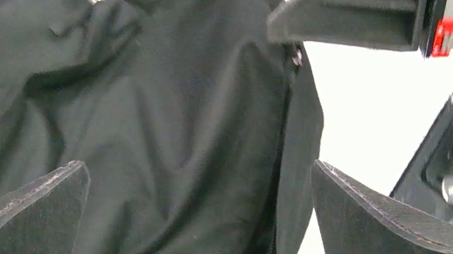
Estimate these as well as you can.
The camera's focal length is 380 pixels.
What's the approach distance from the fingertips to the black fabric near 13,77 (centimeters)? 12.4 centimeters
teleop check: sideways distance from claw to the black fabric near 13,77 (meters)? left 0.142 meters
